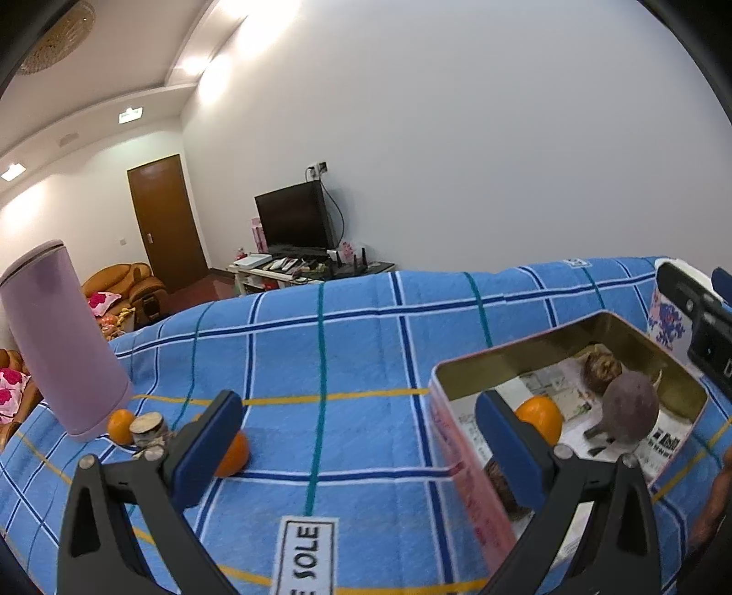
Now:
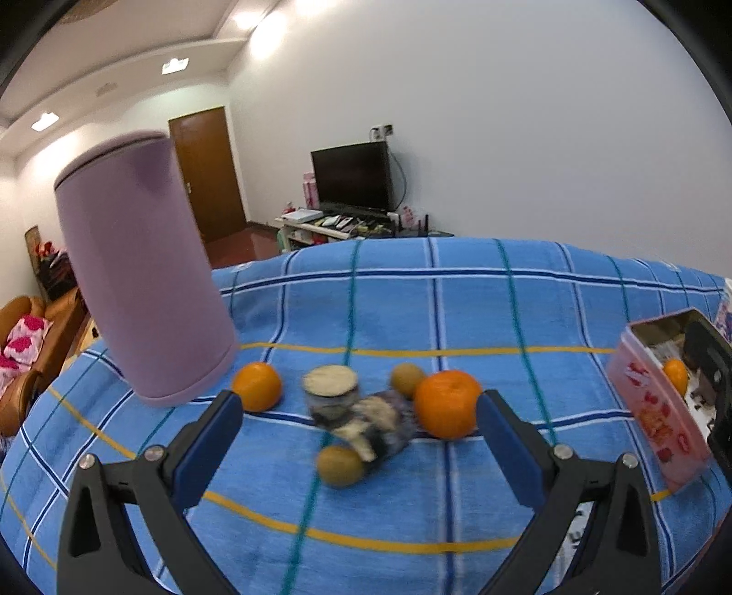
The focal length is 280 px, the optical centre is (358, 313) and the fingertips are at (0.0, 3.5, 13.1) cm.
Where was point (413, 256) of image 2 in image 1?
[240, 315]
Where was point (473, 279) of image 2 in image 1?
[284, 330]
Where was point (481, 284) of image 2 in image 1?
[291, 334]
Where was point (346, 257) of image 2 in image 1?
[196, 320]
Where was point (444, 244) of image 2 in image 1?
[269, 298]
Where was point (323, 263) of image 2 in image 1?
[181, 327]
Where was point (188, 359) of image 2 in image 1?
[90, 406]
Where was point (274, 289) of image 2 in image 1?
[153, 350]
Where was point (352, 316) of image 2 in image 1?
[193, 372]
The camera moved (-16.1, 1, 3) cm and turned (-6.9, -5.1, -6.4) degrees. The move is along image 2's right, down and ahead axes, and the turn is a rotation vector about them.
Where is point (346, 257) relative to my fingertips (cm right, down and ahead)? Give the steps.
Match in image 1: (196, 320)
Lens distortion: too large to triangulate
Estimated depth ≈ 29.3 cm
Right of the camera = (x - centre x) · depth / focal length = (346 - 358) · 29.3 / 280 = -1.3 cm
Down from the camera = (y - centre y) · depth / focal length = (257 - 313) · 29.3 / 280 = -5.9 cm
From the fingertips = (right, down, depth) - fingertips = (-1.3, -5.9, 29.3) - (0.0, 3.5, 13.1) = (-1.3, -9.4, 16.2) cm
Between the fingers? no
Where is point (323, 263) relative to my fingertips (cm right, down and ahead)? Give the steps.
Match in image 1: (181, 327)
Lens distortion: too large to triangulate
Estimated depth ≈ 29.4 cm
Right of the camera = (x - centre x) · depth / focal length = (323 - 358) · 29.4 / 280 = -3.7 cm
Down from the camera = (y - centre y) · depth / focal length = (263 - 313) · 29.4 / 280 = -5.2 cm
From the fingertips = (right, down, depth) - fingertips = (-3.7, -5.2, 29.4) - (0.0, 3.5, 13.1) = (-3.7, -8.7, 16.3) cm
Between the fingers? no
